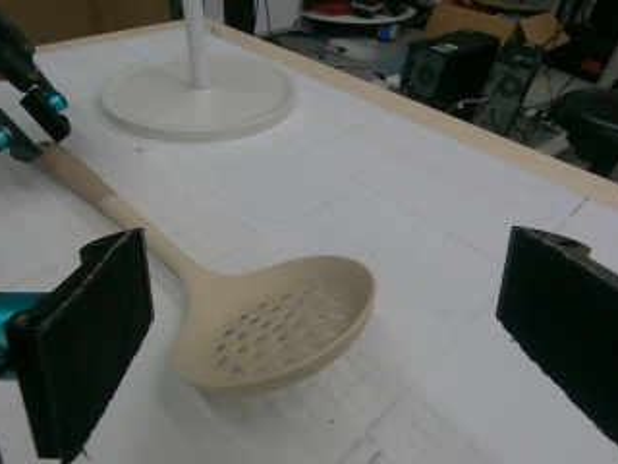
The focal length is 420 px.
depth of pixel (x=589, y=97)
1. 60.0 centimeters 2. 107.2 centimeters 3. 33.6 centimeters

2. 107.2 centimeters

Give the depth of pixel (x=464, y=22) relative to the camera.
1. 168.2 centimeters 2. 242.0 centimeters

2. 242.0 centimeters

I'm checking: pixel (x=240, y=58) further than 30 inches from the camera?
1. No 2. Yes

1. No

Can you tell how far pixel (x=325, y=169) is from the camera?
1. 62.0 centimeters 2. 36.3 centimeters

2. 36.3 centimeters

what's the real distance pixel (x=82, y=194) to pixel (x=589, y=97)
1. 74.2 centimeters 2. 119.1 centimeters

2. 119.1 centimeters

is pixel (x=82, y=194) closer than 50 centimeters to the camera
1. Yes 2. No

1. Yes

